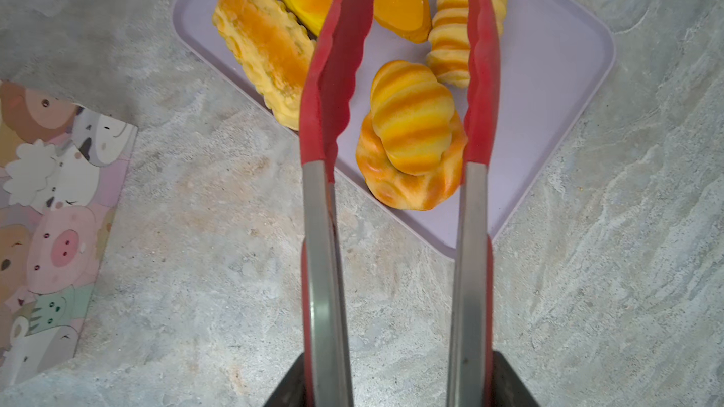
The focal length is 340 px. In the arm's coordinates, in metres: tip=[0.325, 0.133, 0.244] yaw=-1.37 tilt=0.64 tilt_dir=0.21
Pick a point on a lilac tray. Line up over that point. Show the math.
Lilac tray: pixel (558, 44)
Where the gripper would land: (395, 279)
Offset right in the image ≈ 0.165 m
Offset up in the image ≈ 0.215 m
Image right, in the arm's axes = (cos(yaw), sin(yaw)) = (cos(-1.37), sin(-1.37)) = (0.199, -0.980)
Image up, in the arm's axes = (-sin(yaw), cos(yaw)) = (0.980, 0.199)
Move = offset right × image right + offset up × image up = 0.165 × (0.199, -0.980) + 0.215 × (0.980, 0.199) = (0.244, -0.119) m
New position = tip + move = (0.325, 0.133) + (0.244, -0.119) = (0.569, 0.014) m
Distance to move = √(0.244² + (-0.119)²) = 0.271 m
Lined up before moving (within 0.02 m)? 0.271 ≥ 0.02, so no
